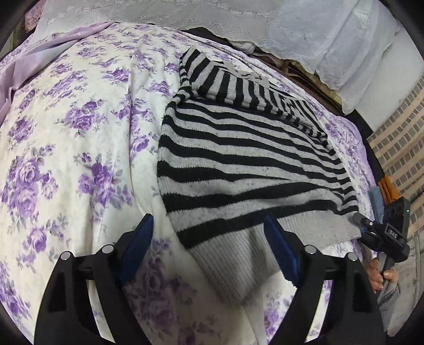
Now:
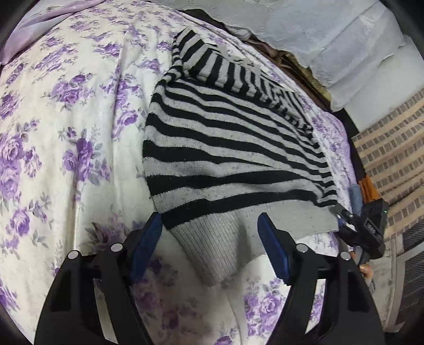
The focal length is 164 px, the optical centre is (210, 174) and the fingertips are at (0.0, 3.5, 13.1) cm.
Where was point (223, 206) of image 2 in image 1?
[240, 224]
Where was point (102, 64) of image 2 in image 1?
[112, 90]
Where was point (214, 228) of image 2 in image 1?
[232, 246]
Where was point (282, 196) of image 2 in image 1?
[300, 208]
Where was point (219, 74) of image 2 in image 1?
[228, 91]
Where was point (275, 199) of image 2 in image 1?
[293, 212]
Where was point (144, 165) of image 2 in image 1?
[160, 184]
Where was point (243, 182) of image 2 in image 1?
[260, 198]
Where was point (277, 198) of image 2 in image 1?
[295, 211]
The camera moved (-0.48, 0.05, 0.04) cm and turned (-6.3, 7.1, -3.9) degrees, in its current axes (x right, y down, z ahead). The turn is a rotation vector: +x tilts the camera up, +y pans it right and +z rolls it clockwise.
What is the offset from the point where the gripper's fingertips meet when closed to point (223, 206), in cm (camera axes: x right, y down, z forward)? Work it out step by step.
In image 1: (240, 224)
Lens distortion: small
Without the rotation = (240, 224) rotated by (6.3, -7.1, 3.9) degrees = (216, 205)
Parallax in x = 216 − 223 = -7 px, too small to triangulate
Depth by eye ≈ 13.9 cm
Right of the camera = (x − centre x) × depth ÷ focal length = (223 − 210) × 13.9 ÷ 164 = 1.1 cm
Down from the camera = (y − centre y) × depth ÷ focal length = (206 − 174) × 13.9 ÷ 164 = 2.7 cm
From the fingertips = (right, down, depth) − fingertips = (1.1, 2.7, 13.9) − (0.0, 3.5, 13.1) = (1.1, -0.8, 0.8) cm
Between the fingers? maybe
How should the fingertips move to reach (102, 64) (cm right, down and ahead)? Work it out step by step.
In image 1: (112, 90)
Lens distortion: too large to triangulate
Depth by eye ≈ 12.4 cm
Right of the camera ≈ -12.3 cm
Down from the camera ≈ -12.6 cm
From the fingertips = (right, down, depth) − fingertips = (-12.3, -12.6, 12.4) − (0.0, 3.5, 13.1) = (-12.3, -16.1, -0.7) cm
Between the fingers? no
